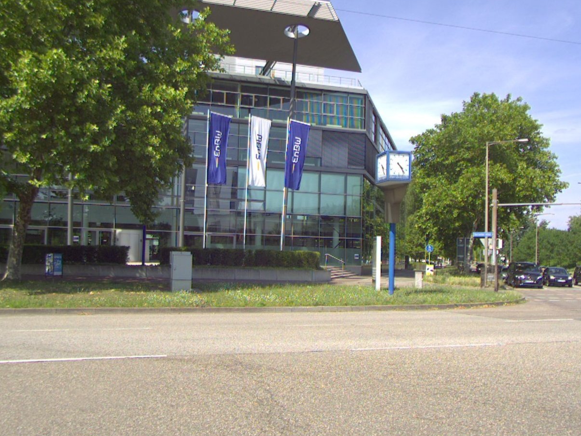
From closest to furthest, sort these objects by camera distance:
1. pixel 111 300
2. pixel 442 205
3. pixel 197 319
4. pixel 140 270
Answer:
1. pixel 197 319
2. pixel 111 300
3. pixel 140 270
4. pixel 442 205

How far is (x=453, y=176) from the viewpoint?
1781 inches

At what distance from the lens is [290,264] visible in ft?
97.0

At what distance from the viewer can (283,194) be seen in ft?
120

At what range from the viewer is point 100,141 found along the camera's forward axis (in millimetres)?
14959

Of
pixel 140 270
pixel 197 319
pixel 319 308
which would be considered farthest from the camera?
pixel 140 270

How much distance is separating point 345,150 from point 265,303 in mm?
33295

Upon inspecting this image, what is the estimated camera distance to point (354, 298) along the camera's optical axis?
49.5 ft

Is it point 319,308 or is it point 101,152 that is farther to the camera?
point 101,152

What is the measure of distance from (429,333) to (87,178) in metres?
11.5

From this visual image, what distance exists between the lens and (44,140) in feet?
50.3

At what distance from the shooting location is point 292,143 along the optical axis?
32772 mm

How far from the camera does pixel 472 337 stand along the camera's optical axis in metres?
8.62

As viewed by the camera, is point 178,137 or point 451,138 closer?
point 178,137

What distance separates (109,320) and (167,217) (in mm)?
37453

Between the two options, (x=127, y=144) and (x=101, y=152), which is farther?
(x=127, y=144)

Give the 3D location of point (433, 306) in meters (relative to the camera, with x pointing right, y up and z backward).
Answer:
(4.44, -2.67, -15.24)

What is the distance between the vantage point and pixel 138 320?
33.1 feet

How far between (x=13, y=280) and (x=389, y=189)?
1468 cm

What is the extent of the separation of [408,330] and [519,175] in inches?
1318

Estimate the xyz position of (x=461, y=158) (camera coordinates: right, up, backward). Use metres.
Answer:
(14.11, 4.67, -41.23)

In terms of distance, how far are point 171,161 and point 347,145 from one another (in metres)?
27.7

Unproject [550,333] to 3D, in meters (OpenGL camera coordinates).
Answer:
(4.83, -2.09, -9.25)
